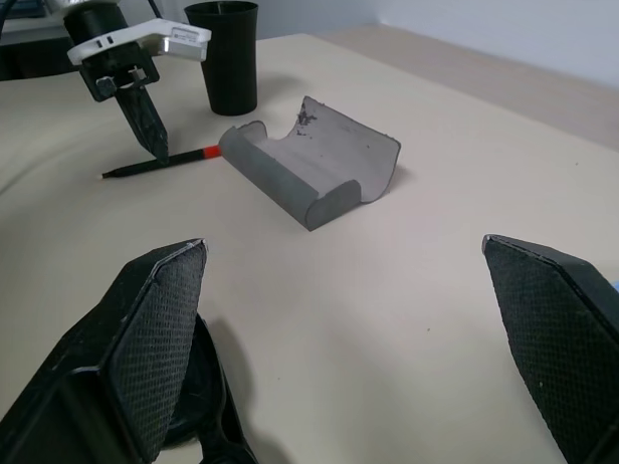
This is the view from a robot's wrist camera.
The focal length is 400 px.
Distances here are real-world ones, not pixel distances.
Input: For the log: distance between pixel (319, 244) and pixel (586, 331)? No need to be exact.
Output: about 9 inches
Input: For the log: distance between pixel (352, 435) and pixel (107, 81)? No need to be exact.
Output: about 13 inches
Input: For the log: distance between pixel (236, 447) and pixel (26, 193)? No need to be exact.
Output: about 13 inches
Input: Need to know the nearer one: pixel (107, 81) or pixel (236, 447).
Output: pixel (236, 447)
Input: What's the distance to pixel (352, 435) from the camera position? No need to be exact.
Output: about 7 inches
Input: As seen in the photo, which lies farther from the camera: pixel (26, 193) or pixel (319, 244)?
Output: pixel (26, 193)
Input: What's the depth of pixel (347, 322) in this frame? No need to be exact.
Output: about 10 inches
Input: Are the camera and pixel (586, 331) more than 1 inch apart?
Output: yes
